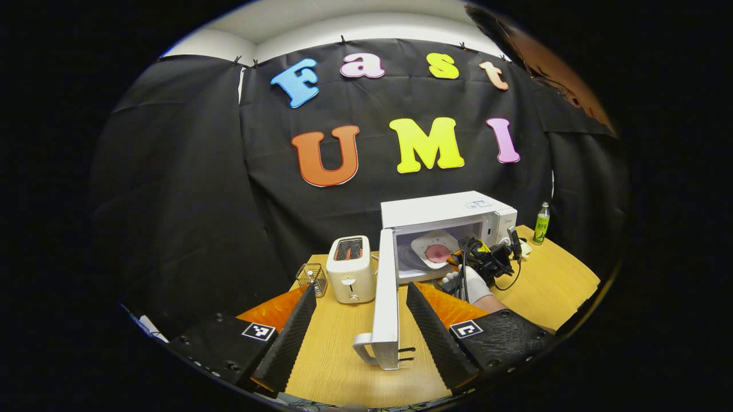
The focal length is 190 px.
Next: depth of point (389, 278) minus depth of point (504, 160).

-48.9 centimetres

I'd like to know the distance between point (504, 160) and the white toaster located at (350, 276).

100.5 centimetres

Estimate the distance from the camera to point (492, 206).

48.3 centimetres

